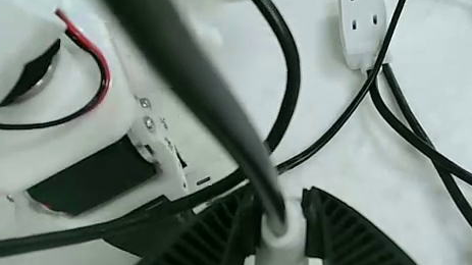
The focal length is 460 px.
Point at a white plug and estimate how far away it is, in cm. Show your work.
Location: (278, 262)
Opposite edges: (260, 243), (305, 243)
Size in pixels = 305 - 260 = 45 px
Physical size ~ 1.2 cm
Depth = focal length * physical size / size in pixels = 460 * 1.2 / 45 = 12.3 cm
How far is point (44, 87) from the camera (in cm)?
12.0
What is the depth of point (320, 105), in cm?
25.2
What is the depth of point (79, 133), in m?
0.131
